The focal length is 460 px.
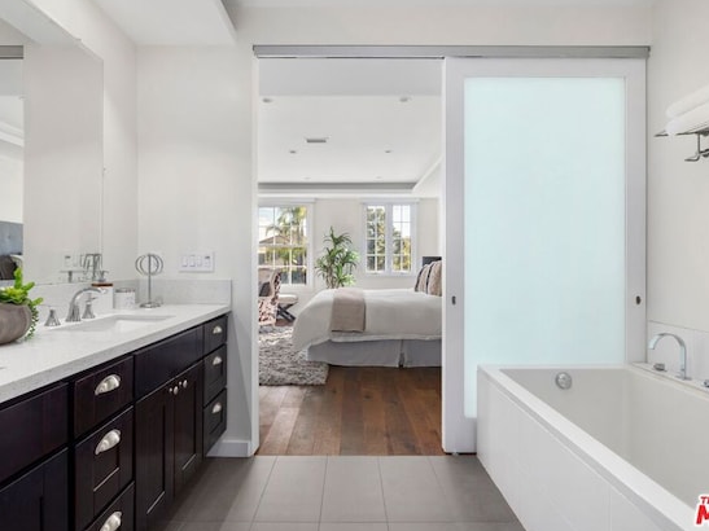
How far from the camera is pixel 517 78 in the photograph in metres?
2.64

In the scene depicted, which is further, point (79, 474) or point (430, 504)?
point (430, 504)

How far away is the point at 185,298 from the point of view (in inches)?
103

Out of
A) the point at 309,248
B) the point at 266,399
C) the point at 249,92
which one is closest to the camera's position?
the point at 249,92

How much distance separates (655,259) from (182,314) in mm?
2558

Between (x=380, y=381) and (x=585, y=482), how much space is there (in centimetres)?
282

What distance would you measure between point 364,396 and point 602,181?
2298 millimetres

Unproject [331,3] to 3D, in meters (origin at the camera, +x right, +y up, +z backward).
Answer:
(-0.13, 1.48, -2.56)

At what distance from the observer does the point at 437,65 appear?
2.80 m

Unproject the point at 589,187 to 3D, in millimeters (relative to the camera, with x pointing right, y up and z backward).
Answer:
(1353, 453, -2670)

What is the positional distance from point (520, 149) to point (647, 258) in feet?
3.10

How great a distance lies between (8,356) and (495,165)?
95.8 inches

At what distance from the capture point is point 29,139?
1.78m

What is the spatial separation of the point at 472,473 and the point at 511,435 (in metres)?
0.48

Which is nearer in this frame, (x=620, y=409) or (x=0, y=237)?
(x=0, y=237)

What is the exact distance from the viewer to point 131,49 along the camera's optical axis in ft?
8.38

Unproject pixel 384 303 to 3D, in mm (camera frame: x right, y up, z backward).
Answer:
(309, -399, -4774)

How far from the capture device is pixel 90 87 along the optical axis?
2.19 meters

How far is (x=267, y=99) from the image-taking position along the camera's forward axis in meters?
3.94

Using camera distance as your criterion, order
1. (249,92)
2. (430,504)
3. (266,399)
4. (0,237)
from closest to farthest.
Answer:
(0,237)
(430,504)
(249,92)
(266,399)

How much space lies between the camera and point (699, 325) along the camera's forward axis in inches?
88.5

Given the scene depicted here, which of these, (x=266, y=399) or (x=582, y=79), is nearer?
(x=582, y=79)

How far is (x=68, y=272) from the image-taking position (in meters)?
2.06
